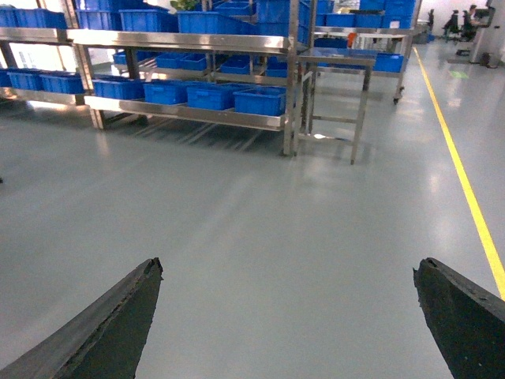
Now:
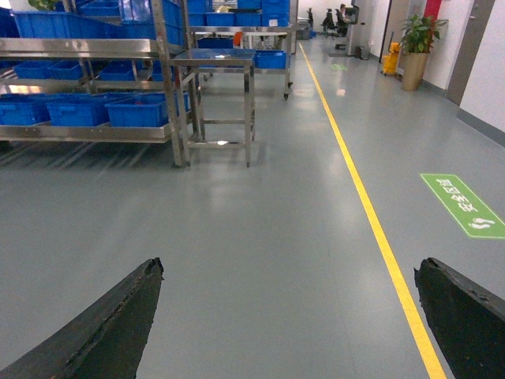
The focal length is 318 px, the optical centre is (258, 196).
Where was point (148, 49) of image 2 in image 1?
[281, 45]
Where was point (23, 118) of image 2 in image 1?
[167, 99]
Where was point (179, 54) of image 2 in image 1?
[303, 52]
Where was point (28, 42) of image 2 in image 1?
[184, 36]
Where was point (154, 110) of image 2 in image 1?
[274, 101]
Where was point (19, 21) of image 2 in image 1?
[181, 19]
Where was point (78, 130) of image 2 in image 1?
[207, 113]
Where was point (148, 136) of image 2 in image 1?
[265, 123]
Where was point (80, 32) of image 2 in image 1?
[224, 29]
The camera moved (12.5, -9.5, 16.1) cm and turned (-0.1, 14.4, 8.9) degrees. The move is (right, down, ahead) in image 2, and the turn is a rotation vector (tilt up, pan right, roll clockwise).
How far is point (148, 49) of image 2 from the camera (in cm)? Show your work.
Same point in image 1: (281, 45)
Lens distortion: small
Without the rotation = (281, 45) rotated by (0.1, -14.4, -8.9) degrees = (176, 45)
Disparity in x = 176 − 148 = 28 px
Pixels from centre = 176 − 258 = -82 px
Depth = (focal length × move right − pixels from centre × move ahead) ÷ disparity = (318 × 12.5 − (-82) × 16.1) ÷ 28 = (3975 − (-1320.2)) ÷ 28 = 5295.2 ÷ 28 = 189.1 cm
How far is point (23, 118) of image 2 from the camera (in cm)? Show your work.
Same point in image 1: (167, 99)
Lens distortion: small
Without the rotation = (167, 99) rotated by (0.1, -14.4, -8.9) degrees = (55, 110)
Disparity in x = 55 − 23 = 32 px
Pixels from centre = 55 − 258 = -203 px
Depth = (focal length × move right − pixels from centre × move ahead) ÷ disparity = (318 × 12.5 − (-203) × 16.1) ÷ 32 = (3975 − (-3268.3)) ÷ 32 = 7243.3 ÷ 32 = 226.4 cm
